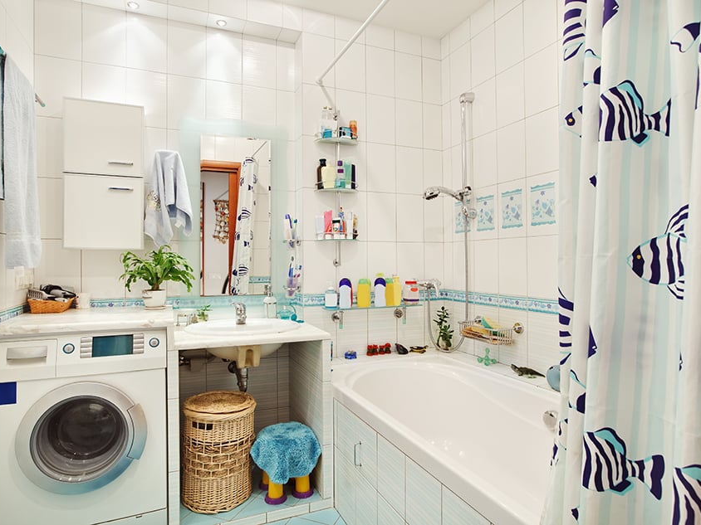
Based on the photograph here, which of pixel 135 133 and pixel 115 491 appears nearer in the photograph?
pixel 115 491

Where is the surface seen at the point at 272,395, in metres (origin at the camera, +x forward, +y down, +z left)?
(2.73, 0.85, 0.50)

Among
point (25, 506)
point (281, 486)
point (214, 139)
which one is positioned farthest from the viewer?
point (214, 139)

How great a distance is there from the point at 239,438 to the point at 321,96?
202cm

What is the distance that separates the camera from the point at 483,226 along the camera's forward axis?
260cm

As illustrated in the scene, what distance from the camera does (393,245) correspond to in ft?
9.36

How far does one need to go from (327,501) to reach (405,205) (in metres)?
1.81

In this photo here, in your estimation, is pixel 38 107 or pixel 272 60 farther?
pixel 272 60

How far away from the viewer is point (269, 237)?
2.74m

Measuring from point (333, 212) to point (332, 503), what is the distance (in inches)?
63.5

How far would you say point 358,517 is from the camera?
1.88m

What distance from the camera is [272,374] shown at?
2.74 m

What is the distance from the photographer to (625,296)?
0.73 m

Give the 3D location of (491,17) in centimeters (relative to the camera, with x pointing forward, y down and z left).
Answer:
(255, -145, -83)

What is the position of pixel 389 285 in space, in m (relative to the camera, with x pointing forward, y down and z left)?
(2.72, 0.15, -0.25)

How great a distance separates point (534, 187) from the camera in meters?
2.25

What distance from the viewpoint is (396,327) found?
2850mm

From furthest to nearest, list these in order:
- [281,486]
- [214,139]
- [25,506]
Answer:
[214,139]
[281,486]
[25,506]

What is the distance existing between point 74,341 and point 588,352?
6.22 ft

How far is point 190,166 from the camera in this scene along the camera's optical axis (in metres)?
2.54

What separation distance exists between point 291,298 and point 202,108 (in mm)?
1275

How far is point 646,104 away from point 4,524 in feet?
8.06

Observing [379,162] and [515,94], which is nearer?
[515,94]
